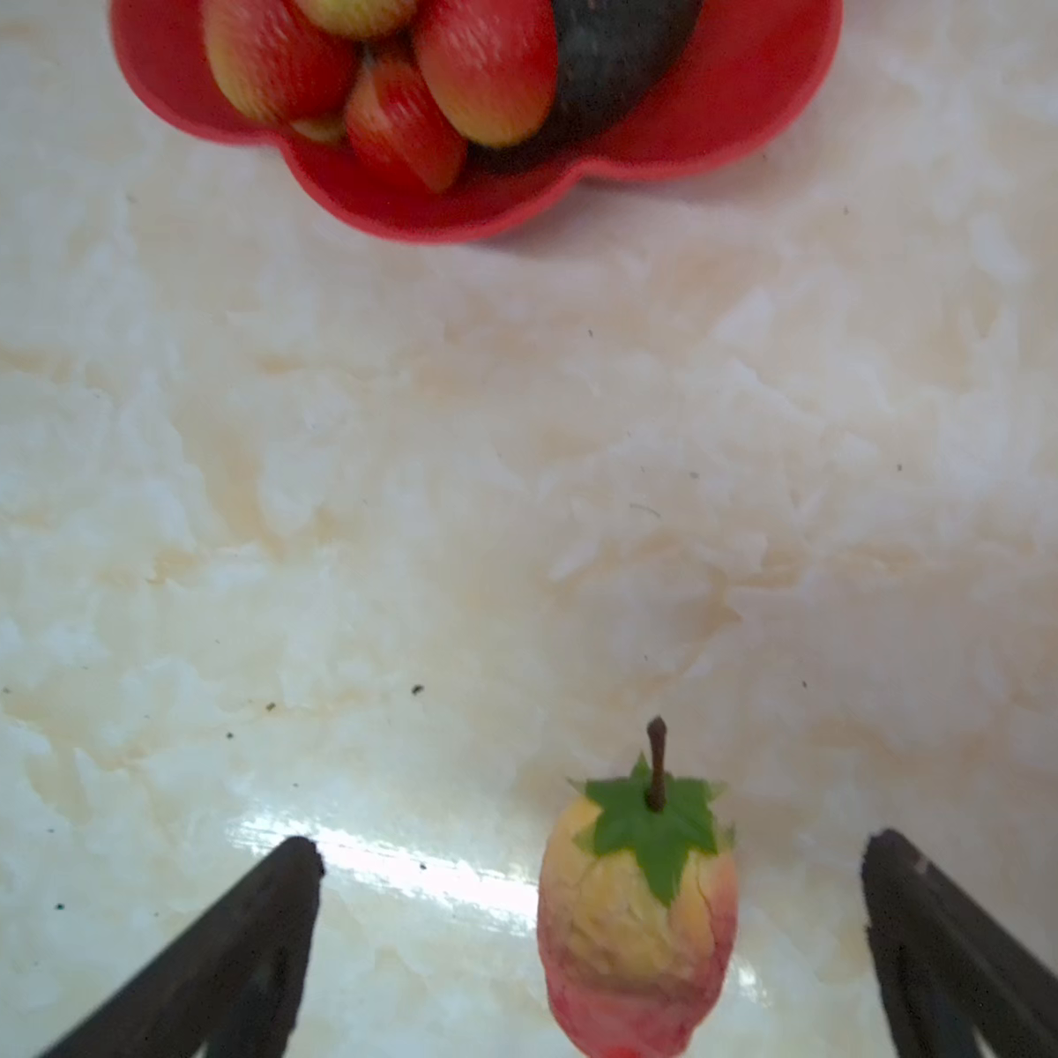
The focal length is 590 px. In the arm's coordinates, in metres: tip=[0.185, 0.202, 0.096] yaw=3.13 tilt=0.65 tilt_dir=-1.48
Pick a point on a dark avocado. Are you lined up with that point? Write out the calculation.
Dark avocado: at (620, 38)
Where the gripper would land if it went straight down: (599, 785)
Error right in the picture ≈ 0.009 m
Error up in the picture ≈ 0.198 m
Picture right, in the arm's axes = (cos(yaw), sin(yaw)) = (cos(3.13), sin(3.13)) = (-1.000, 0.012)
Picture up, in the arm's axes = (-sin(yaw), cos(yaw)) = (-0.012, -1.000)
Move = error right × picture right + error up × picture up = 0.009 × (-1.000, 0.012) + 0.198 × (-0.012, -1.000) = (-0.011, -0.198) m
New position = tip + move = (0.185, 0.202) + (-0.011, -0.198) = (0.174, 0.004) m
Length of the move = √((-0.011)² + (-0.198)²) = 0.198 m
Lined up (within 0.02 m)? 0.198 ≥ 0.02, so no
